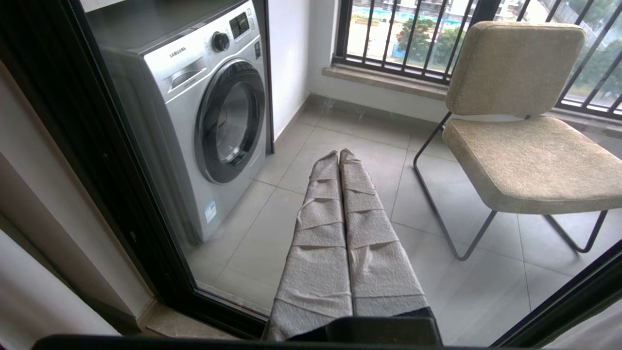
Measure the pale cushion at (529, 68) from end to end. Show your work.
Real size ≈ 50.9 cm
Edges: (455, 67), (571, 69)
Size in pixels = √((571 - 455)² + (69 - 67)²) = 116 px
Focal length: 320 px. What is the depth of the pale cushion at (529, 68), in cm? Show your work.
Depth = focal length × real size / size in pixels = 320 × 50.9 / 116 = 140.4 cm
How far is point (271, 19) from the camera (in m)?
1.330
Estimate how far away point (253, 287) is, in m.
1.200
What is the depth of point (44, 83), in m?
0.531
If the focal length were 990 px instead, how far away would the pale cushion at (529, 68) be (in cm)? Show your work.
Depth = focal length × real size / size in pixels = 990 × 50.9 / 116 = 434.4 cm
